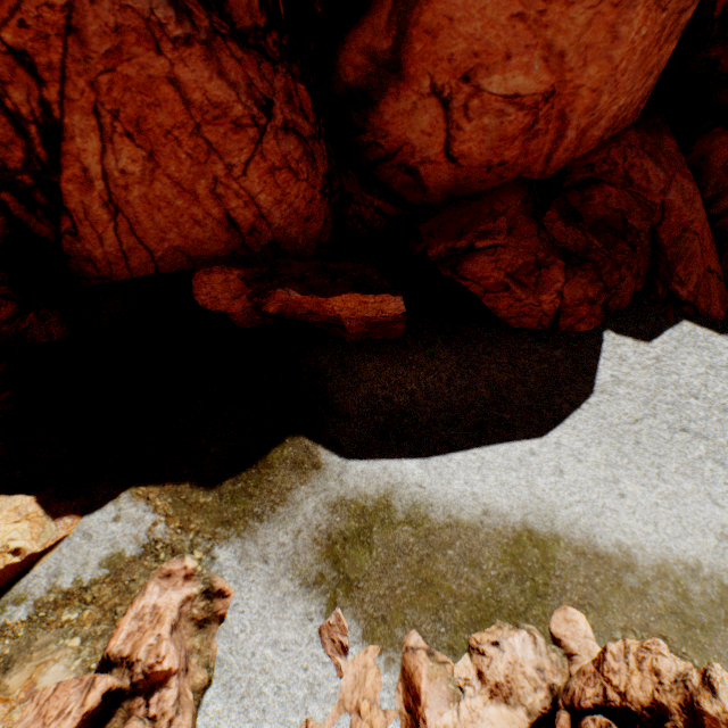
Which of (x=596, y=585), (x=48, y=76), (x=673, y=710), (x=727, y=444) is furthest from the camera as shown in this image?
(x=727, y=444)

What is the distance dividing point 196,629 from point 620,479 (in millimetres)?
10438

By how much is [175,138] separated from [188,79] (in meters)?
1.53

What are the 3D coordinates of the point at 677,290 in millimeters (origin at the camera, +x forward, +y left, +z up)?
(13633, -11737, 2748)

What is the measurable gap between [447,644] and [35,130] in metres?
15.7

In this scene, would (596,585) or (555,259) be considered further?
(555,259)

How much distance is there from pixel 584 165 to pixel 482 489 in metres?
12.7

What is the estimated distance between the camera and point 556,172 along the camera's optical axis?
14.3 m

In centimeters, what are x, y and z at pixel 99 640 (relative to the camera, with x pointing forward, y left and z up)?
(686, 499, -522)

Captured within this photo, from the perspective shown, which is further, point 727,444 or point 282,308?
point 727,444

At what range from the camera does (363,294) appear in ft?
30.7

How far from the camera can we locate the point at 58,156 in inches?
395

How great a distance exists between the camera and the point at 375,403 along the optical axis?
10477 millimetres

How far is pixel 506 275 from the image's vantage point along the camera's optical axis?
12.2 metres

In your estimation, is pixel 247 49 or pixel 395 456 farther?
pixel 247 49

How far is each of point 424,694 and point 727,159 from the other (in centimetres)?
2245

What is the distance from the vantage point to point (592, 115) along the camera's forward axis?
12.9 m

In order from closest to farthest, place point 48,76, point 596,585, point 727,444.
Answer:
point 596,585, point 48,76, point 727,444

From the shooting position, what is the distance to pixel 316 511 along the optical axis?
8.58 metres

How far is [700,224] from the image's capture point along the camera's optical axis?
13914 mm

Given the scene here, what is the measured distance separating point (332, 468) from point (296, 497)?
1.11 metres

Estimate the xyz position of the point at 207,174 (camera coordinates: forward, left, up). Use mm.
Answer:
(11195, 4810, 5825)

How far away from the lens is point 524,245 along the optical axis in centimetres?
1245
